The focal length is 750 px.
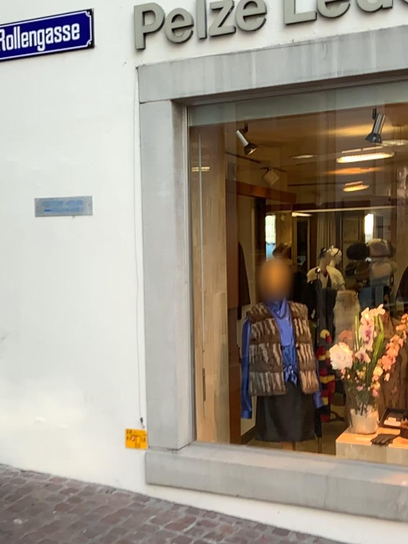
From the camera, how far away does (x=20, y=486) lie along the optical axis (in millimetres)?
4209

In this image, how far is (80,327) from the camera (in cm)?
433

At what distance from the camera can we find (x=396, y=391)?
4435mm

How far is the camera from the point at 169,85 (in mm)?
4021

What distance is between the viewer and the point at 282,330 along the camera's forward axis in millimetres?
4588

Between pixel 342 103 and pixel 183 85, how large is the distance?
831mm

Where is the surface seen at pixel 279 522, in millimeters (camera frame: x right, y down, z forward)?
(383, 1274, 3807)

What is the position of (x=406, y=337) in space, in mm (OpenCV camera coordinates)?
(1175, 384, 4401)

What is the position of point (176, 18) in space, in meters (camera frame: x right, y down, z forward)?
(-0.14, -1.31, 3.96)

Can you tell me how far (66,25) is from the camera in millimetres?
4256

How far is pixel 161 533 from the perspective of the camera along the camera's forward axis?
3.70 m

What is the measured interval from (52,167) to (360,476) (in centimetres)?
239

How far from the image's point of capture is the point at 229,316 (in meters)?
4.75

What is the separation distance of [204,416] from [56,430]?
0.89 metres

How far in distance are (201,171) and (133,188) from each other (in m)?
0.51

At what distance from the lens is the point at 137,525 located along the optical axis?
3.76m
